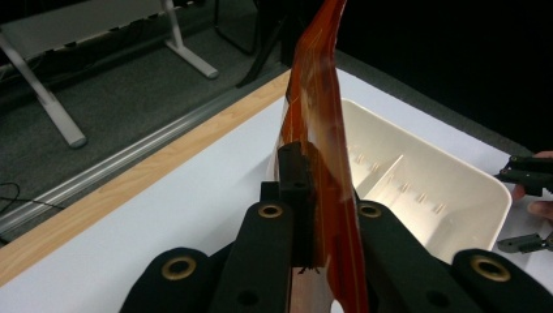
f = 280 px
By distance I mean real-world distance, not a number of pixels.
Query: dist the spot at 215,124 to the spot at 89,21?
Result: 129 cm
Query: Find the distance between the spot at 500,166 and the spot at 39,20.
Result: 170 cm
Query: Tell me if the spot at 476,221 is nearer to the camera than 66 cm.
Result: yep
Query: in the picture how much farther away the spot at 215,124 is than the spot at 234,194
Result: 11 cm
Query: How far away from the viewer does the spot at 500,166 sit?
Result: 44 cm
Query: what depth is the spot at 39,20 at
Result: 122 cm
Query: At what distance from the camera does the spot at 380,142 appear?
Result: 39 cm
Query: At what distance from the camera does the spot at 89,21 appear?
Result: 135 cm
